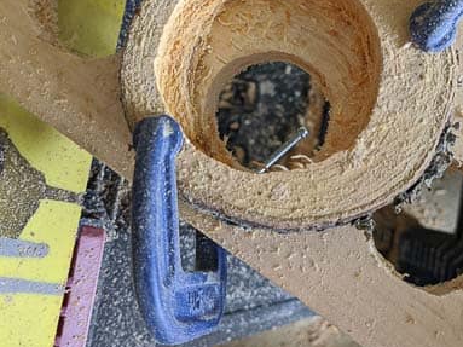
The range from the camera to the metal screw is 58.7 centimetres.
